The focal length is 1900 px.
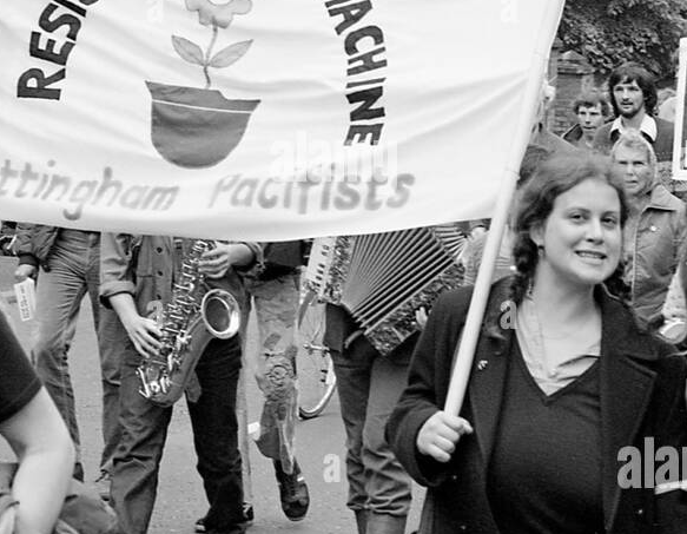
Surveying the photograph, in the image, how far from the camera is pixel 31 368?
133 inches

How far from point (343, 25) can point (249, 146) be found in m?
0.41

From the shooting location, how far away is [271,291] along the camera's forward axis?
750 centimetres

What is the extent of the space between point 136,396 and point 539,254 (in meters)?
3.03

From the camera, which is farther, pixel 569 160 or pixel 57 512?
pixel 569 160

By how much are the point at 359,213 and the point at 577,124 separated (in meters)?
4.44

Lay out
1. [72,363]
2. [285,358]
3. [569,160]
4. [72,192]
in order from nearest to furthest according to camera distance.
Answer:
[569,160]
[72,192]
[285,358]
[72,363]

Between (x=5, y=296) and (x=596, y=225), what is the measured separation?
10.9 metres

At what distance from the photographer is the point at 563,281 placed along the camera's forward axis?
4.00 metres

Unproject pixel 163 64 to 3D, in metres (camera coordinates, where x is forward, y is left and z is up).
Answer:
(5.07, 0.48, 0.54)

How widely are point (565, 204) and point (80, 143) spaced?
157 centimetres

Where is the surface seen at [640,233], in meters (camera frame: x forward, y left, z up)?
(7.36, -1.15, 0.13)

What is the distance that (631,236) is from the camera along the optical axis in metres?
7.23

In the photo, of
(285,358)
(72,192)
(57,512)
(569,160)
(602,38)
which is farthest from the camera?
(602,38)

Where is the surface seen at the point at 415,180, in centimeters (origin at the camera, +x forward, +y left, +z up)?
(490, -19, 22)

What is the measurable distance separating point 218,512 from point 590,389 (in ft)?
11.8

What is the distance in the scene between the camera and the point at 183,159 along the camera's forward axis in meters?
5.01

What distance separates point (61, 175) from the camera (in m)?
4.98

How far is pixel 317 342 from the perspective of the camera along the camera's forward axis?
954 cm

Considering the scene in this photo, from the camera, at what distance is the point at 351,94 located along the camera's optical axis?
4979 mm

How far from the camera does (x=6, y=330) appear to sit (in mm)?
3298

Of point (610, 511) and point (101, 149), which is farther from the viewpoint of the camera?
point (101, 149)

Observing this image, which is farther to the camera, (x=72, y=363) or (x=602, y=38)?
(x=602, y=38)
